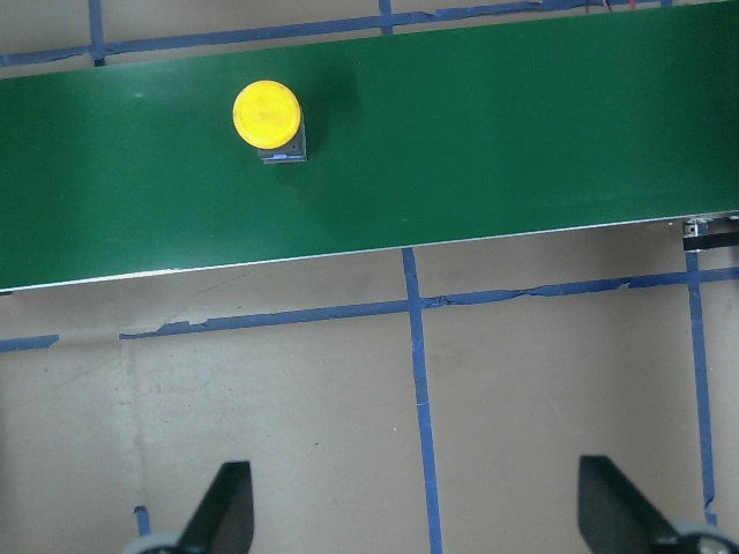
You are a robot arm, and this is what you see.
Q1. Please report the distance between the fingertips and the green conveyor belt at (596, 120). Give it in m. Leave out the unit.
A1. 0.314

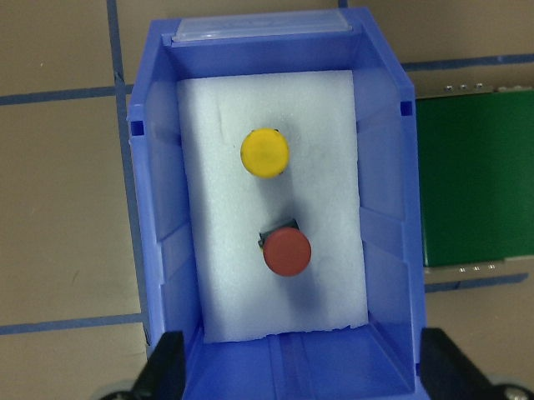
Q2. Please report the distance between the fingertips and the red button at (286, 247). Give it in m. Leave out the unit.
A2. 0.150

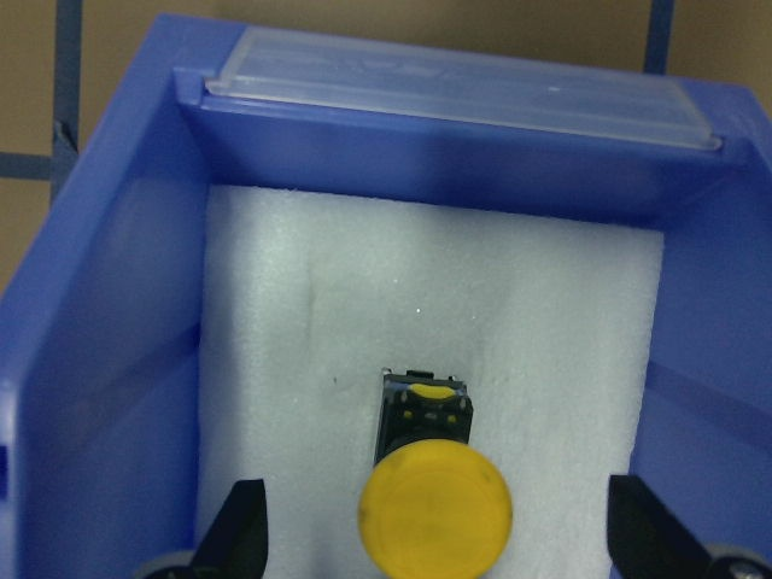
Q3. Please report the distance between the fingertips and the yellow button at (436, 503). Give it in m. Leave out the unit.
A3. 0.026

